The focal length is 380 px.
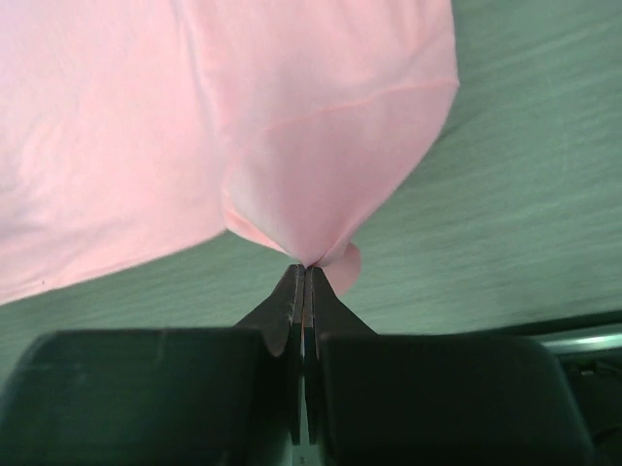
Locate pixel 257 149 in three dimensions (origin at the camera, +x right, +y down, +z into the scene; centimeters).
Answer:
(-4.2, -6.3, 28.8)

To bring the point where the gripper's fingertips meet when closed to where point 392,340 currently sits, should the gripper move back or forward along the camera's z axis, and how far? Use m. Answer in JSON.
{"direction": "back", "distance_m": 0.115}

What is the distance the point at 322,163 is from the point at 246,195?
0.214ft

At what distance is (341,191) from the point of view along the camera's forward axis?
270 mm

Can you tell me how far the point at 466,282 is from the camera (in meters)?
0.277

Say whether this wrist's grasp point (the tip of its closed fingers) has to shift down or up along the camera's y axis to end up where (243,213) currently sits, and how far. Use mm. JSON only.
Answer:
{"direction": "up", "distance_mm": 33}

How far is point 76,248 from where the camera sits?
0.373 m

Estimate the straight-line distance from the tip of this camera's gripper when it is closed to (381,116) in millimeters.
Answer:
155

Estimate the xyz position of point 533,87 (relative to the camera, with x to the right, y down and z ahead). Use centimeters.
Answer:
(13.8, -9.0, 23.5)

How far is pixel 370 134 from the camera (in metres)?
0.263

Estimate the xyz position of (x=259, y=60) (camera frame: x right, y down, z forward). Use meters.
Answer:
(-0.039, -0.126, 0.276)

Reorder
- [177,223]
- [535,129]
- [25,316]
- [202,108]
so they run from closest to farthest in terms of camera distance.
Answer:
[535,129] < [202,108] < [177,223] < [25,316]

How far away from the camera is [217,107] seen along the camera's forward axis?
0.293m

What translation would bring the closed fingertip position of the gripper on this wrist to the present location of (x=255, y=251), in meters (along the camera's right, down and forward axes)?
(-0.045, -0.002, 0.169)

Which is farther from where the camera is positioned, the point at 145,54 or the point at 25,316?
the point at 25,316

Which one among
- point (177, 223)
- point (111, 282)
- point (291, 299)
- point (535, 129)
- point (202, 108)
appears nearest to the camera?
point (291, 299)

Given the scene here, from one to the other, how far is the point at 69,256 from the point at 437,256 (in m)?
0.350

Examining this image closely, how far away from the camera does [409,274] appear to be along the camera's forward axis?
28.7 centimetres

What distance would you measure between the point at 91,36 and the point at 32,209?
182mm

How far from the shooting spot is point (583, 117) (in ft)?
0.760

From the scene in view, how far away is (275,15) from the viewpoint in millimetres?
266

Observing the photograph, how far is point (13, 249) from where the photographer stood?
397 millimetres

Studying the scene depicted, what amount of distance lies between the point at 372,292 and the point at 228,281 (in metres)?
0.125

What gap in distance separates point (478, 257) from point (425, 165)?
76mm

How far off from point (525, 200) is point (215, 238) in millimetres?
238

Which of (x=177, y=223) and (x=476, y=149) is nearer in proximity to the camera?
(x=476, y=149)

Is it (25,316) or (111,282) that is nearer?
(111,282)
